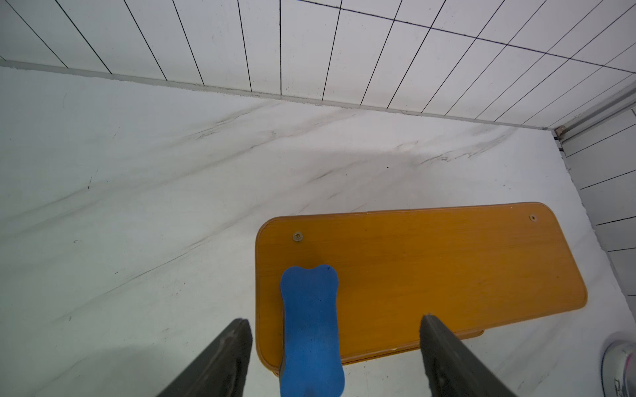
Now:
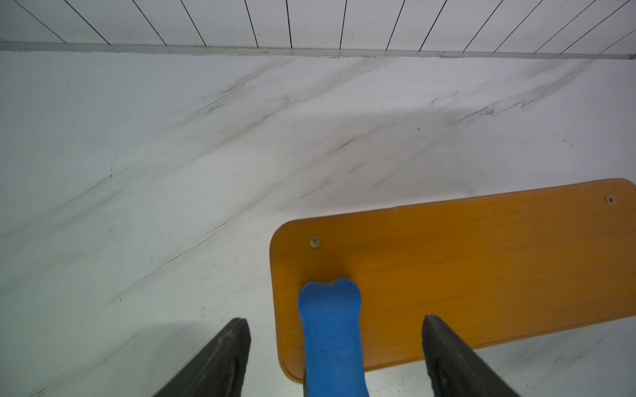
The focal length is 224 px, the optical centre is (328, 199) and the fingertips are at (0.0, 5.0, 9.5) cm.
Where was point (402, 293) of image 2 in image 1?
[373, 285]
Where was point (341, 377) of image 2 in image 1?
[317, 354]
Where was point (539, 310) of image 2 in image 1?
[489, 305]
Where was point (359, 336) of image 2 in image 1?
[335, 316]
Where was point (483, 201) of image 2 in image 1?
[438, 212]
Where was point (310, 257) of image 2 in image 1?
[293, 249]
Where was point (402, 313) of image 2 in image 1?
[374, 303]
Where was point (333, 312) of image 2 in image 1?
[312, 292]
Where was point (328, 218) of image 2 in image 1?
[310, 216]
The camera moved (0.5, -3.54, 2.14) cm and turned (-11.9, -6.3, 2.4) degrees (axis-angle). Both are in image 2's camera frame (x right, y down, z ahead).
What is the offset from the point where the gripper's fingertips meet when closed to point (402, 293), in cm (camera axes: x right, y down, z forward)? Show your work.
Match in image 1: (373, 285)
Lens distortion: small
Without the rotation = (373, 285) rotated by (11.9, 6.3, -2.4) degrees = (399, 234)
Disparity in y = 234 - 293 = -59 px
Pixels from centre = 234 - 199 = 35 px
Depth = (focal length * move down - pixels from centre * move ahead) / disparity = (224 * (-3.54) - 35 * 2.14) / (-59) = (-792.96 - 74.9) / (-59) = -867.86 / (-59) = 14.7 cm
Right of the camera ≈ 4.8 cm
Down from the camera ≈ 5.8 cm
Offset = (right, down, depth) - fingertips = (4.8, 5.8, 14.7) - (0.0, 5.0, 9.5) = (4.8, 0.8, 5.2) cm
If I closed now, would that point be between the fingertips? no
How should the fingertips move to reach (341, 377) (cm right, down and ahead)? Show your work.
Match in image 1: (317, 354)
Lens distortion: small
Without the rotation = (317, 354) rotated by (11.9, 6.3, -2.4) degrees = (346, 293)
Disparity in y = 293 - 377 = -84 px
Pixels from centre = 293 - 199 = 94 px
Depth = (focal length * move down - pixels from centre * move ahead) / disparity = (224 * (-3.54) - 94 * 2.14) / (-84) = (-792.96 - 201.16) / (-84) = -994.12 / (-84) = 11.8 cm
Right of the camera ≈ 0.6 cm
Down from the camera ≈ 8.8 cm
Offset = (right, down, depth) - fingertips = (0.6, 8.8, 11.8) - (0.0, 5.0, 9.5) = (0.6, 3.8, 2.3) cm
If I closed now, would that point be between the fingertips? no
